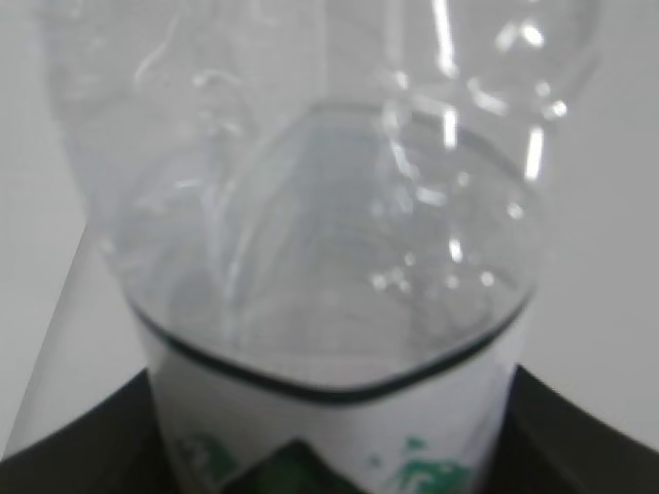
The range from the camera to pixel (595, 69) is 18.7 inches.
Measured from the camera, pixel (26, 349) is 18.5 inches away.
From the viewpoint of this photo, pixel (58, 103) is 19.0 inches away.
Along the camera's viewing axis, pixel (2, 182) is 17.1 inches out.
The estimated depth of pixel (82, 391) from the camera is 18.9 inches.
